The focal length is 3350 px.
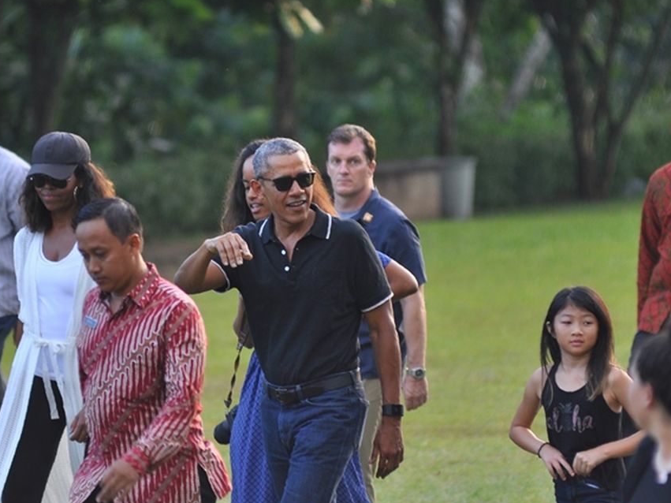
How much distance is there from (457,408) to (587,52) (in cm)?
4515

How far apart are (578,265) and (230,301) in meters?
6.47

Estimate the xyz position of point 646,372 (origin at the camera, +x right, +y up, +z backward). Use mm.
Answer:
(750, -292, -8092)

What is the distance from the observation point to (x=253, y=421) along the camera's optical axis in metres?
12.5

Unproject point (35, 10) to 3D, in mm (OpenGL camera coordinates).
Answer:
(-3863, 3097, -43149)

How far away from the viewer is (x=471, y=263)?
148ft

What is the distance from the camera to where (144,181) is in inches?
1996

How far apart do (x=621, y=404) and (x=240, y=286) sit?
5.40 ft

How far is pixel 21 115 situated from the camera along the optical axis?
47047 mm

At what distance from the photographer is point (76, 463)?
1314 centimetres

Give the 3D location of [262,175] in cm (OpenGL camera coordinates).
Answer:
(-25, 27, -1176)

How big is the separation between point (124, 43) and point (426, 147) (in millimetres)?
8883

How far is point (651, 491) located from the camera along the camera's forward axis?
8035 mm

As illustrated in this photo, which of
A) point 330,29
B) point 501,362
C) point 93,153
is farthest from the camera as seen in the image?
point 93,153

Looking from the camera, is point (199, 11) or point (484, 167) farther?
point (484, 167)

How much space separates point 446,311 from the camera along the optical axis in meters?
35.9

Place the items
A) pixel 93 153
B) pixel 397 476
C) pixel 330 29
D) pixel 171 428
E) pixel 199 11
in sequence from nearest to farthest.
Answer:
pixel 171 428, pixel 397 476, pixel 199 11, pixel 330 29, pixel 93 153

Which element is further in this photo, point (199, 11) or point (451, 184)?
point (451, 184)

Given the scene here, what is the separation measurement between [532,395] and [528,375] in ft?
45.6

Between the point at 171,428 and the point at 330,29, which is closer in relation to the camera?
the point at 171,428

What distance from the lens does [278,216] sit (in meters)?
11.8

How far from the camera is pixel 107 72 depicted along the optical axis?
195 ft

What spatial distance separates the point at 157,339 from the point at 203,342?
17 centimetres
